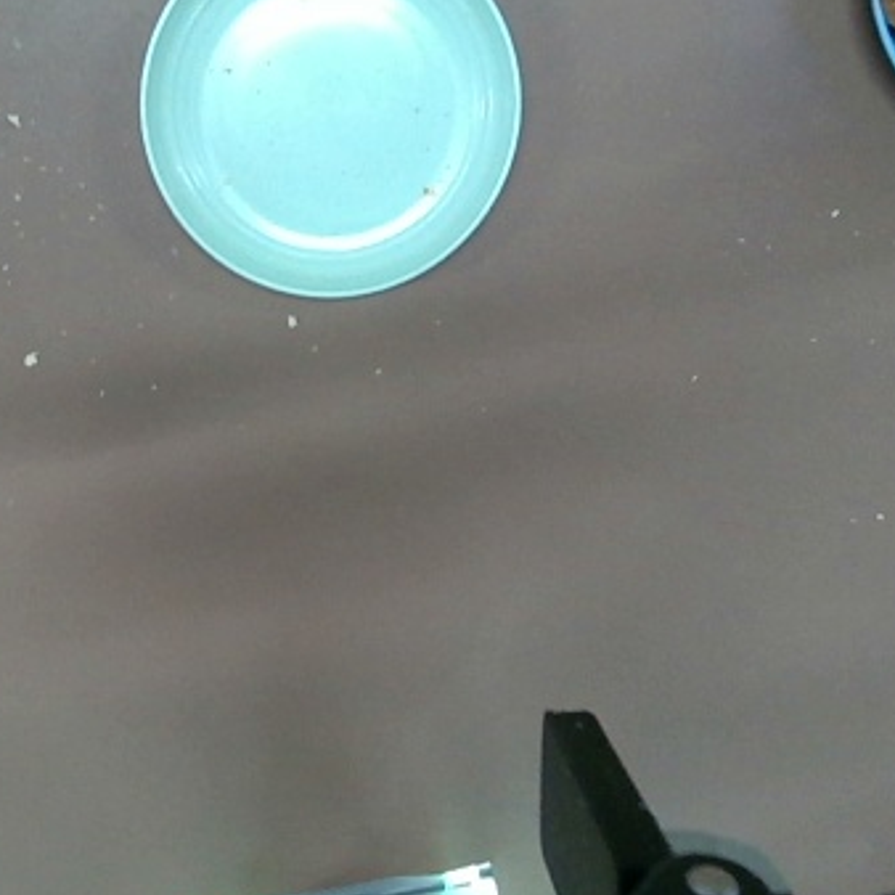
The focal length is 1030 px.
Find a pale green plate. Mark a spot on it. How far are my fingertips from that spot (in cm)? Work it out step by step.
Where the fingertips would meet: at (243, 732), depth ≈ 16.4 cm
Pale green plate: at (334, 104), depth ≈ 55.0 cm
Forward = object depth − fingertip depth = 55.0 − 16.4 = 38.6 cm
Right of the fingertips ≈ 2.5 cm
Down from the fingertips ≈ -19.1 cm
Distance = √(forward² + right² + down²) = √(38.6² + 2.5² + (-19.1)²) = 43.1 cm
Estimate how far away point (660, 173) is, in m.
0.567
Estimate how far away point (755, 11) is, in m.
0.546
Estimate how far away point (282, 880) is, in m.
0.675
